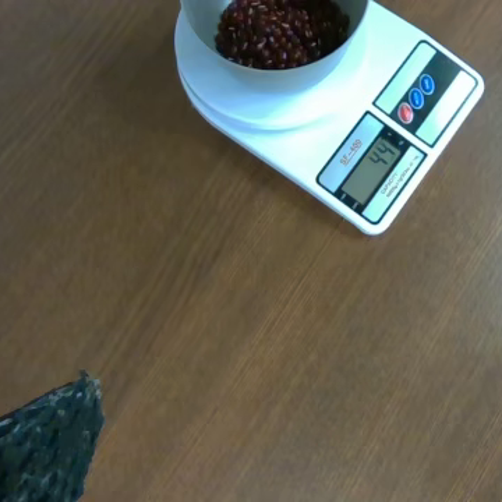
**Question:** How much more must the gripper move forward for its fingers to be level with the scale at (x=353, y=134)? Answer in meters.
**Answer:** 0.26 meters

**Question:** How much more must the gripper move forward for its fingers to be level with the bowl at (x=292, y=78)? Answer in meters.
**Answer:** 0.23 meters

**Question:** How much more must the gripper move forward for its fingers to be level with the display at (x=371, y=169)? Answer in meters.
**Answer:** 0.25 meters

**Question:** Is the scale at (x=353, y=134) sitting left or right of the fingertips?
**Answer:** right

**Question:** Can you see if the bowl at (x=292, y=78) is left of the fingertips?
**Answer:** yes

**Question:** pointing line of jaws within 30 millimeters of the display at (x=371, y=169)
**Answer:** no

